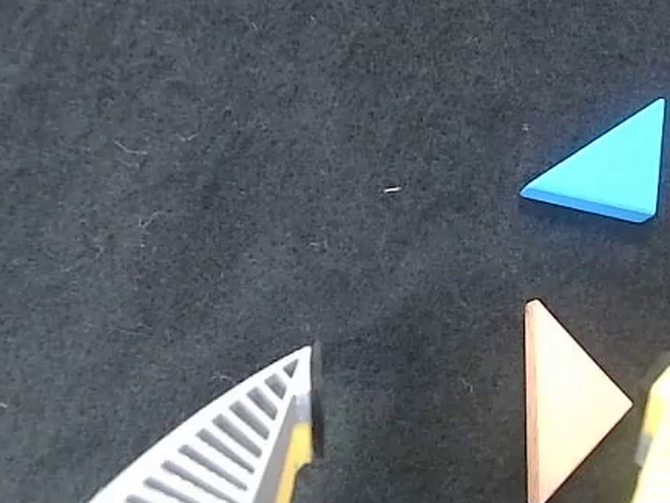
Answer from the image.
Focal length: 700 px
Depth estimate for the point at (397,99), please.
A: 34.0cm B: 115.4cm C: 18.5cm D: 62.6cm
C
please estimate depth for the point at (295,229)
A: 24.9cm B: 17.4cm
B
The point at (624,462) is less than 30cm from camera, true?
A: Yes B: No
A
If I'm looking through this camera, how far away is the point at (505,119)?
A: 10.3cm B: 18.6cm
B
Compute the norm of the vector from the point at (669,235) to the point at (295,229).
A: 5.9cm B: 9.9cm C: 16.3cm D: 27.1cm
B
